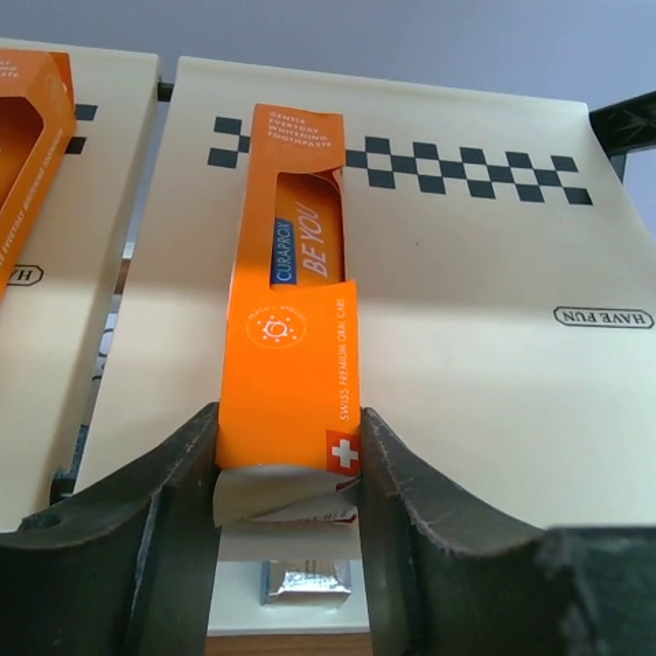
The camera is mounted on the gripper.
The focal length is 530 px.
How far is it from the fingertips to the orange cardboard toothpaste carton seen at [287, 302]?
33 mm
